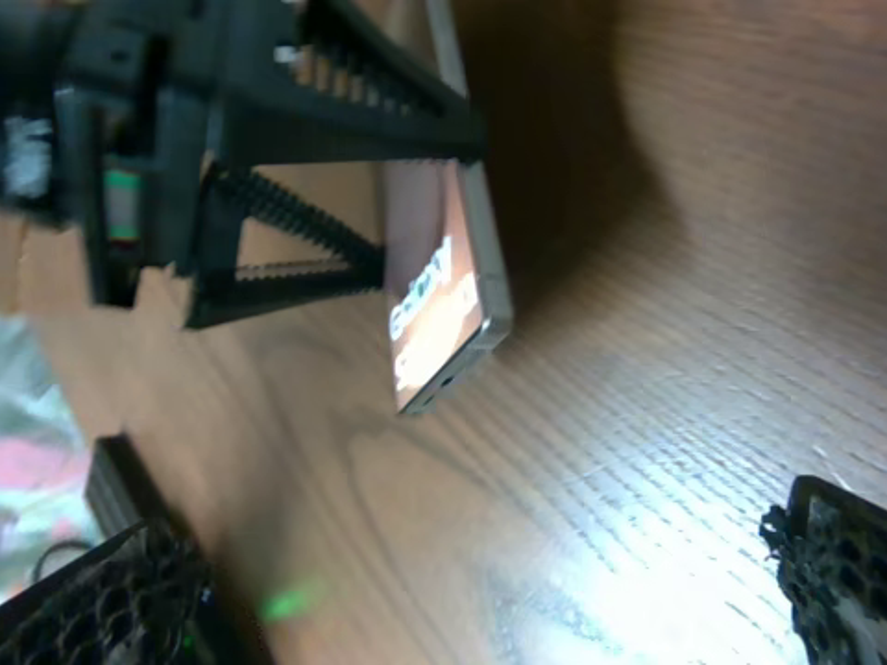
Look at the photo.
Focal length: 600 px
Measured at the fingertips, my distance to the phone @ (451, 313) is 8.7 cm.
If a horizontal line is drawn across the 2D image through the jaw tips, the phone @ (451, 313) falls above it.
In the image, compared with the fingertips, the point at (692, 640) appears lower.
